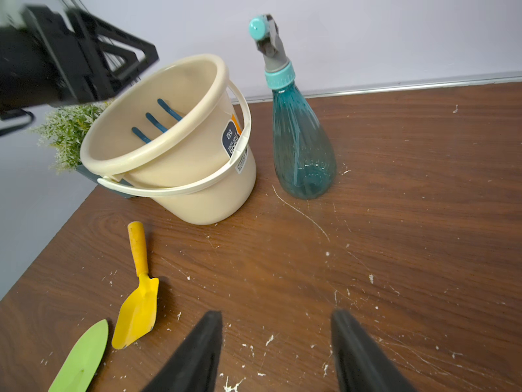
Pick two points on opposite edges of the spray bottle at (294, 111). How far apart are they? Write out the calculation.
Physical size: about 20.3 cm
Edges: (280, 39), (312, 198)
Apparent size = sqrt((312 - 280)^2 + (198 - 39)^2) = 162 px
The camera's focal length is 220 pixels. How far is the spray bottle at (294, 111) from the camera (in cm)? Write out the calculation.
Distance from the camera = focal length * physical size / apparent size = 220 * 20.3 / 162 = 27.6 cm
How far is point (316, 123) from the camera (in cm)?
28.8
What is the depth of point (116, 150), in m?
0.345
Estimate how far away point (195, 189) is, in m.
0.290
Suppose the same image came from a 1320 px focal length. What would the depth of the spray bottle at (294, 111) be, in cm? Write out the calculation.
Distance from the camera = focal length * physical size / apparent size = 1320 * 20.3 / 162 = 165.4 cm
